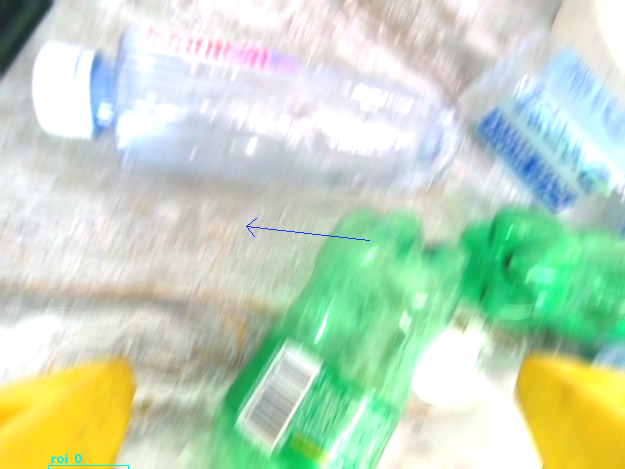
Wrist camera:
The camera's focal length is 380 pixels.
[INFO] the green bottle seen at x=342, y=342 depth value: 13 centimetres
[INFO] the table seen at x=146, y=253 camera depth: 17 centimetres
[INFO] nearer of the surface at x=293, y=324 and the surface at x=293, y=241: The surface at x=293, y=324
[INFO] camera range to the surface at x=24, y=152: 17 centimetres
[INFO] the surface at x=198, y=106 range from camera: 15 centimetres
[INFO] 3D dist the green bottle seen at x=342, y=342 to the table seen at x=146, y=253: 10 centimetres
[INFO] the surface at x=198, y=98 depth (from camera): 15 centimetres
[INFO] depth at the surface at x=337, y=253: 15 centimetres
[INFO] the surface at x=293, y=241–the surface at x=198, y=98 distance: 8 centimetres
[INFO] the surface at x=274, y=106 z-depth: 16 centimetres
